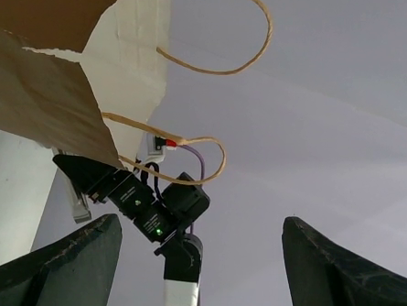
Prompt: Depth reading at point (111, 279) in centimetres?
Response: 13.5

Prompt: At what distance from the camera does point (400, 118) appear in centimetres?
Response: 83.8

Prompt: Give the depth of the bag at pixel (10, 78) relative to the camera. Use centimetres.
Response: 22.3

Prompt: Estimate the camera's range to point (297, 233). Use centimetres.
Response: 12.4

